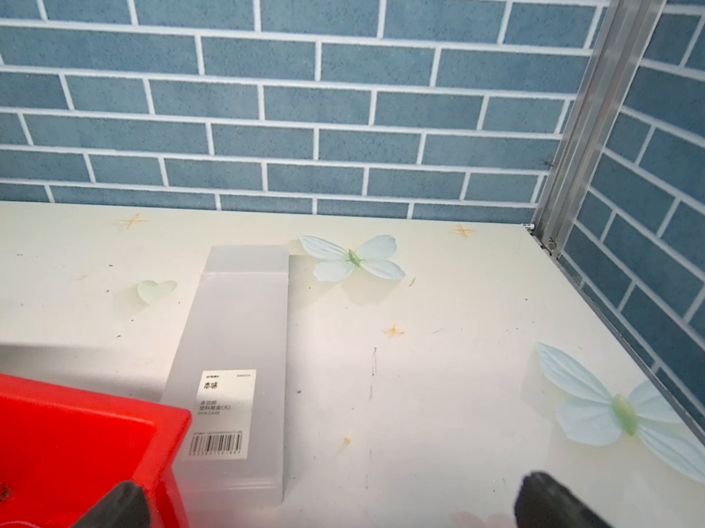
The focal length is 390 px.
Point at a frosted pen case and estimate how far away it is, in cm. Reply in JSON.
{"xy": [237, 332], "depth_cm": 27.5}
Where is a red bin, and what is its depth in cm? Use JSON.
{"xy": [35, 391], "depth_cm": 15.7}
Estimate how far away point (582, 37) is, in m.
0.37
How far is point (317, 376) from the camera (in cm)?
27.7
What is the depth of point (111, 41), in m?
0.41
